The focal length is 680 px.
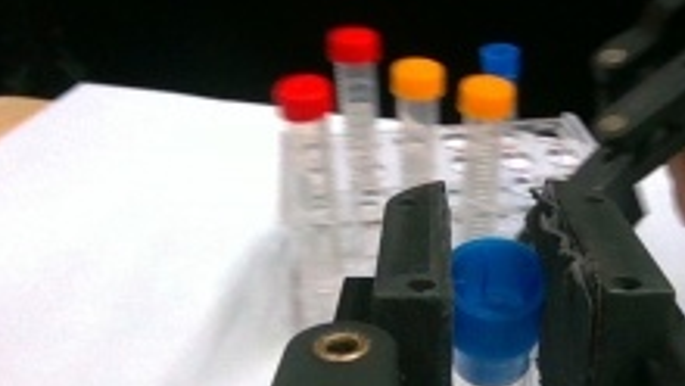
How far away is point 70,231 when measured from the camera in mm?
417

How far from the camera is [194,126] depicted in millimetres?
523

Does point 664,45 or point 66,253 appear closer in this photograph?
point 664,45

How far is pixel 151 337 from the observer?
33.8 centimetres

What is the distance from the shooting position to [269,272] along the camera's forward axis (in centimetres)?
37.4

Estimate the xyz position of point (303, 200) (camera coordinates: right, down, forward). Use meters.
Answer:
(-0.016, 0.004, 0.293)

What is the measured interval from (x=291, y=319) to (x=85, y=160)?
0.223m

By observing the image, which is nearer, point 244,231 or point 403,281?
point 403,281

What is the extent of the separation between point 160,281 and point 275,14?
0.844 m

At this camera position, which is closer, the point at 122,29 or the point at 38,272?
the point at 38,272

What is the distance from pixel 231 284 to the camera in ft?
1.207

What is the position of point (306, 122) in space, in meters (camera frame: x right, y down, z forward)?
(-0.013, -0.027, 0.270)

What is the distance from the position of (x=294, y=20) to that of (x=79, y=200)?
74.8 centimetres

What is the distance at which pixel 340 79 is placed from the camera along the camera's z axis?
322 millimetres

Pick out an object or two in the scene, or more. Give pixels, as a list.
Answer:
- tube [493,312]

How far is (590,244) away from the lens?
0.264ft

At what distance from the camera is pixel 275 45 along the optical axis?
1181mm

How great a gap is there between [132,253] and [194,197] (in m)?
0.061
